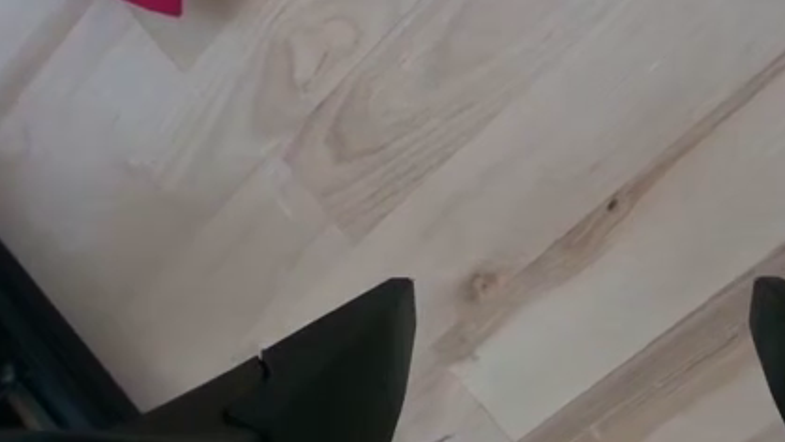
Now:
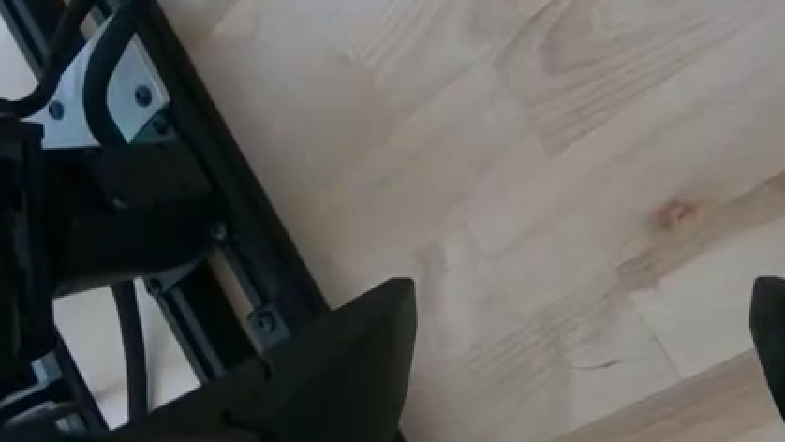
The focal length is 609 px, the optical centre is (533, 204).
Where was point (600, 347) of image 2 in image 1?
[431, 424]
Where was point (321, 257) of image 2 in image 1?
[135, 376]
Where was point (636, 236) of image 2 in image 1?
[446, 311]
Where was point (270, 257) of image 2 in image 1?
[73, 388]
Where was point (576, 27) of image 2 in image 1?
[357, 115]
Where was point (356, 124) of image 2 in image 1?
[153, 233]
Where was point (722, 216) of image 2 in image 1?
[521, 281]
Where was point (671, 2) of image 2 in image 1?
[442, 85]
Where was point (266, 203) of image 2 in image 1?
[66, 327]
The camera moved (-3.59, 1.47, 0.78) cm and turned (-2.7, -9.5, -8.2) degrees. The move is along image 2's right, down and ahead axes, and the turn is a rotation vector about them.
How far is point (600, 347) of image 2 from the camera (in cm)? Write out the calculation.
In image 1: (431, 424)
Lens distortion: small
With the camera's turn undone = (431, 424) rotated by (2.7, 9.5, 8.2) degrees = (506, 380)
Disparity in x = 506 − 600 = -94 px
Pixels from centre = 506 − 533 = -27 px
Depth = (focal length × move right − pixels from centre × move ahead) ÷ disparity = (609 × (-3.59) − (-27) × 0.78) ÷ (-94) = (-2186.31 − (-21.06)) ÷ (-94) = -2165.25 ÷ (-94) = 23.0 cm
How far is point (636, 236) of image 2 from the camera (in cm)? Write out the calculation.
In image 1: (446, 311)
Lens distortion: small
With the camera's turn undone = (446, 311) rotated by (2.7, 9.5, 8.2) degrees = (535, 275)
Disparity in x = 535 − 636 = -101 px
Pixels from centre = 535 − 533 = 2 px
Depth = (focal length × move right − pixels from centre × move ahead) ÷ disparity = (609 × (-3.59) − 2 × 0.78) ÷ (-101) = (-2186.31 − 1.56) ÷ (-101) = -2187.87 ÷ (-101) = 21.7 cm
